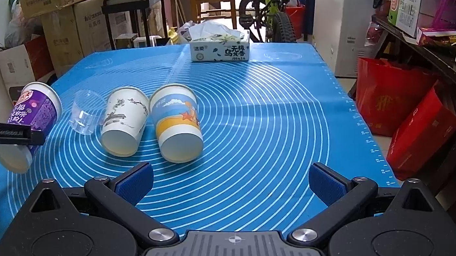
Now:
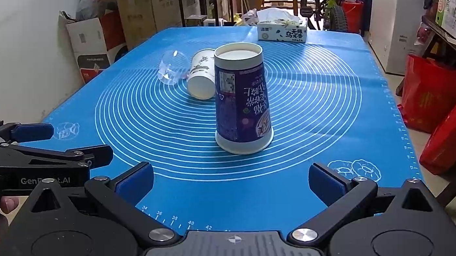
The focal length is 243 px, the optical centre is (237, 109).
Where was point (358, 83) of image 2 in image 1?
[321, 109]
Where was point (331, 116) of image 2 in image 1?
[294, 167]
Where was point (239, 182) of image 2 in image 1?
out of view
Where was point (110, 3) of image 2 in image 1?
[36, 26]
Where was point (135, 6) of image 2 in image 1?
[60, 28]
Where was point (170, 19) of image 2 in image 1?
[98, 40]
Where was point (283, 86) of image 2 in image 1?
[226, 126]
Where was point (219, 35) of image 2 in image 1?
[147, 58]
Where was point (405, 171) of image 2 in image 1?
hidden
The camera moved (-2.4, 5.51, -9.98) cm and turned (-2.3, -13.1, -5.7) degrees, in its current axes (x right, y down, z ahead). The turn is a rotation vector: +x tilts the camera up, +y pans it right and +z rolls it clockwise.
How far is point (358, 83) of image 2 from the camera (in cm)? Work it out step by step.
In image 1: (321, 109)
Lens distortion: too large to triangulate
Depth ≈ 42.7 cm
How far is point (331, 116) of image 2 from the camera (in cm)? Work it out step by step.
In image 1: (294, 167)
Lens distortion: too large to triangulate
Depth ≈ 35.1 cm
